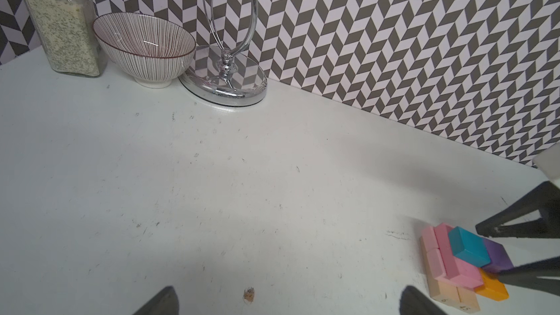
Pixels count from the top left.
| the pink slab at x=463, y=274 horizontal side vs hand | right |
| the chrome stand at x=225, y=78 target offset from the gripper tips | left by 0.088 meters; up by 0.048 meters; forward by 0.316 meters |
| three-part end effector move to the striped bowl at x=145, y=43 | left by 0.203 meters; up by 0.094 meters; forward by 0.318 meters |
| the teal cube at x=467, y=247 horizontal offset from tool tip | right by 0.195 meters |
| depth reading for the pink slab at x=463, y=274 | 0.230 meters |
| viewer distance to the teal cube at x=467, y=247 | 0.236 meters |
